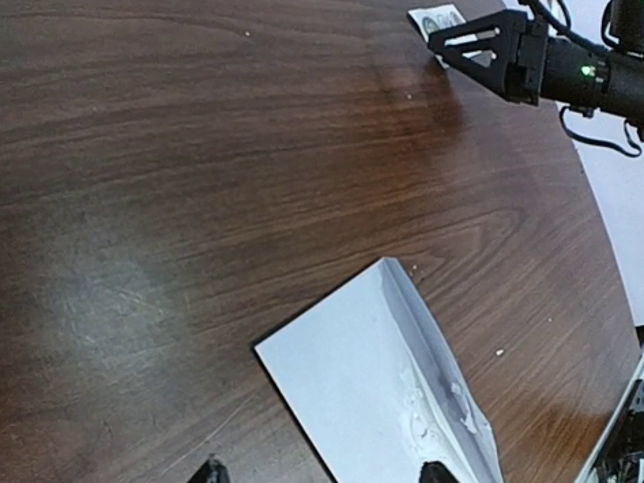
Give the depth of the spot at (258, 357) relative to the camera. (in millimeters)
226
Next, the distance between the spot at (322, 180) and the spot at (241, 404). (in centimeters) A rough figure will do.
14
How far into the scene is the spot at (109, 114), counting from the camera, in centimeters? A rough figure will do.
21
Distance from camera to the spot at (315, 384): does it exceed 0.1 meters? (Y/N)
Y
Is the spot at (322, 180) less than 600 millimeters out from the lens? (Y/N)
Y
